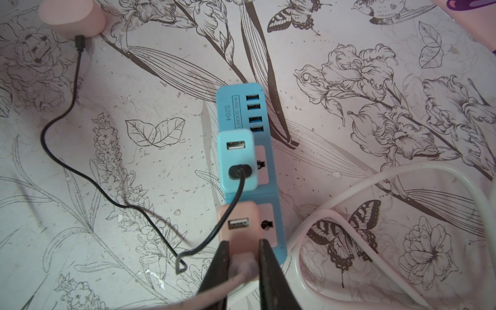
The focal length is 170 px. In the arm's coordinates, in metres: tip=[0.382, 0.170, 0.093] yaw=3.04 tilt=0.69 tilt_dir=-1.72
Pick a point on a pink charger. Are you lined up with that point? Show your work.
Pink charger: pixel (75, 17)
Spot straight below the gripper: (244, 251)
Gap right in the picture: about -0.187 m
Gap up in the picture: about 0.205 m
Picture right, in the arm's axes = (cos(yaw), sin(yaw)) = (cos(3.04), sin(3.04)) = (-0.995, 0.101)
Picture up, in the arm's axes = (-sin(yaw), cos(yaw)) = (-0.101, -0.995)
Move = gap right * picture right + gap up * picture up = -0.187 * (-0.995, 0.101) + 0.205 * (-0.101, -0.995) = (0.165, -0.223) m
Target = tip + move = (0.382, 0.170) + (0.165, -0.223) = (0.547, -0.053) m
Distance to move = sqrt(0.165^2 + (-0.223)^2) = 0.277 m
Lined up (within 0.02 m)? 0.277 >= 0.02, so no
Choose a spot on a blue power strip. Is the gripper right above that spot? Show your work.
Blue power strip: pixel (241, 106)
Spot straight below the gripper: (244, 251)
Gap right in the picture: about -0.001 m
Gap up in the picture: about 0.106 m
Picture right, in the arm's axes = (cos(yaw), sin(yaw)) = (cos(3.04), sin(3.04)) = (-0.995, 0.101)
Picture up, in the arm's axes = (-sin(yaw), cos(yaw)) = (-0.101, -0.995)
Move = gap right * picture right + gap up * picture up = -0.001 * (-0.995, 0.101) + 0.106 * (-0.101, -0.995) = (-0.010, -0.106) m
Target = tip + move = (0.382, 0.170) + (-0.010, -0.106) = (0.372, 0.064) m
Distance to move = sqrt((-0.010)^2 + (-0.106)^2) = 0.106 m
Lined up (within 0.02 m)? 0.106 >= 0.02, so no
